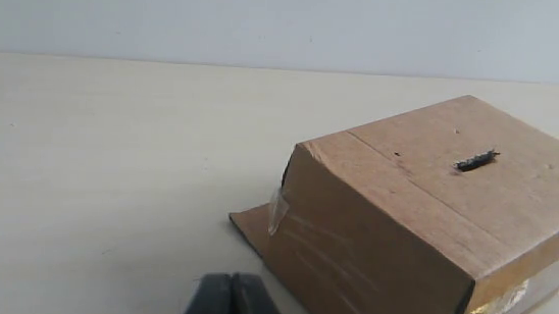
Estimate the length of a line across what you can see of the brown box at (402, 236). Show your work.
Real size ≈ 21.3 cm
Edges: (310, 310), (536, 130)
Size in pixels = √((536 − 310)² + (310 − 130)²) = 289 px
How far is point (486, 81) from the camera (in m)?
0.742
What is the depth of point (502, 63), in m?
0.736
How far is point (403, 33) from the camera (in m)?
0.683
